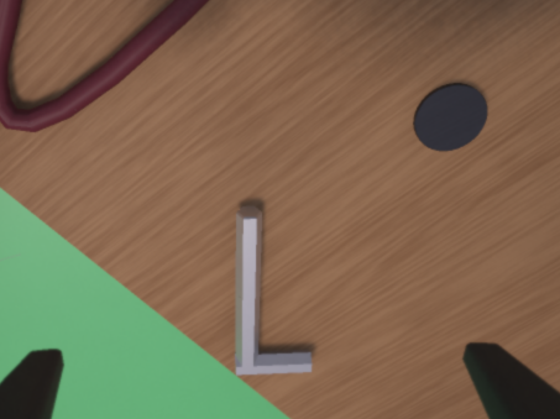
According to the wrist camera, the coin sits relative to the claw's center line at 0.01 meters up.
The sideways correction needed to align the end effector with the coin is 0.06 meters right.
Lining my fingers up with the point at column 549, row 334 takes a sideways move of 0.12 meters right.
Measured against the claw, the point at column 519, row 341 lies right.
